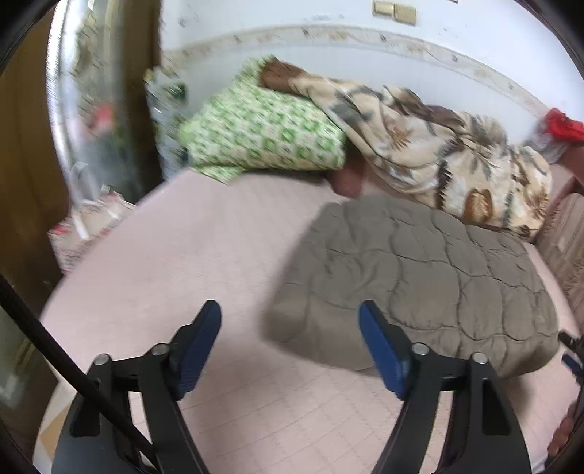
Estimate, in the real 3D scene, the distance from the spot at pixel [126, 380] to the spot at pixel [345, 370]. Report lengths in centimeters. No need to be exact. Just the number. 26
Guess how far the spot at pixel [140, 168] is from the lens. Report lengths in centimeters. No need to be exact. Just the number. 82
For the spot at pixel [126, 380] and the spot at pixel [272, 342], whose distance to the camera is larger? spot at pixel [272, 342]
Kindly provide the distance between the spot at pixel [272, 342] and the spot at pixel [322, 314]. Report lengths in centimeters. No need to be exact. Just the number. 9
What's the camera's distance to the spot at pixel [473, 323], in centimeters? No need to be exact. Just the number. 21
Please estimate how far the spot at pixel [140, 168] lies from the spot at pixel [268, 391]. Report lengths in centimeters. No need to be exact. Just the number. 103
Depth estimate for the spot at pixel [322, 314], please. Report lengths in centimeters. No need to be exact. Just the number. 23
